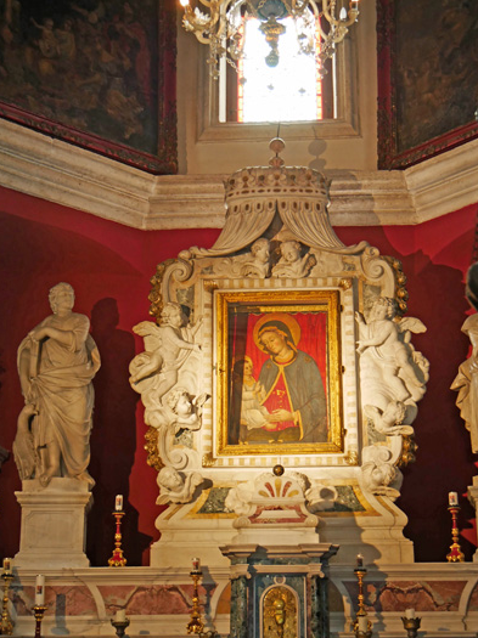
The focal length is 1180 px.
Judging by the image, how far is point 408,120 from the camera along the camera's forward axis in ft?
36.2

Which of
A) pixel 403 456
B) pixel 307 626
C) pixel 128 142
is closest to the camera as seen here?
pixel 307 626

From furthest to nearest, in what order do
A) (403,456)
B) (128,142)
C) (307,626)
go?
1. (128,142)
2. (403,456)
3. (307,626)

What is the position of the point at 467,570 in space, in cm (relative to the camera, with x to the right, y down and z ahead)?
(160, 176, 819)

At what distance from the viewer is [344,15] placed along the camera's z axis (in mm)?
10566

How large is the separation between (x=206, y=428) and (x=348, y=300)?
1581 millimetres

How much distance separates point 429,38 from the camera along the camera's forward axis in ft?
36.4

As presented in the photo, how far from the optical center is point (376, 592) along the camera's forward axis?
8259 millimetres

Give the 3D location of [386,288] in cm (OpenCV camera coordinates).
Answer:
(122, -25, 976)

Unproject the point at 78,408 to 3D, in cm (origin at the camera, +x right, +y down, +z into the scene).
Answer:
(-124, 69, 908)

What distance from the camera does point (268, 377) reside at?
9.53 metres

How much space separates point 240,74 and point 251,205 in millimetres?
1643

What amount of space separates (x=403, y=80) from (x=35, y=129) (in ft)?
11.5

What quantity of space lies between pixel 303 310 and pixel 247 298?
0.47 metres

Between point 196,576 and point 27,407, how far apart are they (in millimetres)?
2012

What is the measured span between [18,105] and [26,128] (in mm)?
240

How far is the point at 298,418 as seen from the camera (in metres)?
9.36

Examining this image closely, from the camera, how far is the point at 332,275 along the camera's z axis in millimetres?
9771

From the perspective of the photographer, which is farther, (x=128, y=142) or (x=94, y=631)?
(x=128, y=142)

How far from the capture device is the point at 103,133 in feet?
35.5

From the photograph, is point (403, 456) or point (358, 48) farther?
point (358, 48)

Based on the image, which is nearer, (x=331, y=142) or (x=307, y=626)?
(x=307, y=626)

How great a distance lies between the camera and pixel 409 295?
1043cm
